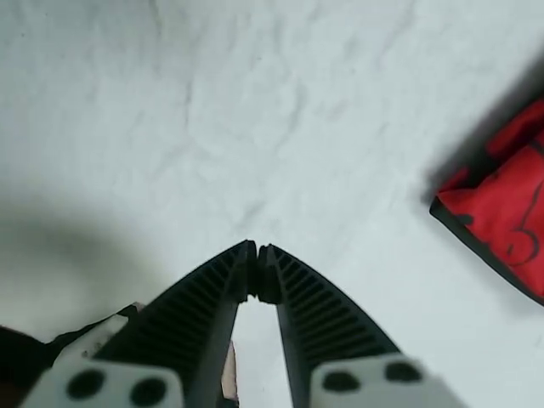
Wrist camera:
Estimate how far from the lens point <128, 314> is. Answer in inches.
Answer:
10.0
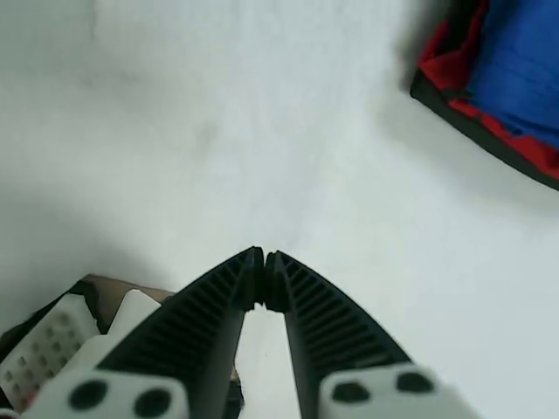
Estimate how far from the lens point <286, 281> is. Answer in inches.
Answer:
4.5
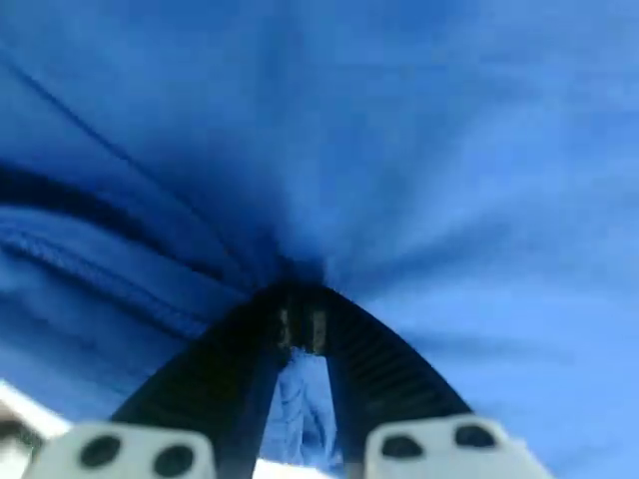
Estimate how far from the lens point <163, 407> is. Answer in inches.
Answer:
3.4
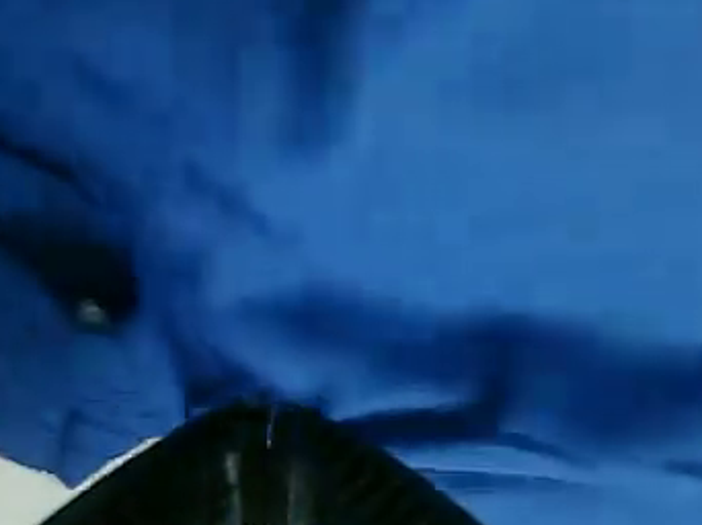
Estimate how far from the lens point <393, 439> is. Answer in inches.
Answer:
7.4
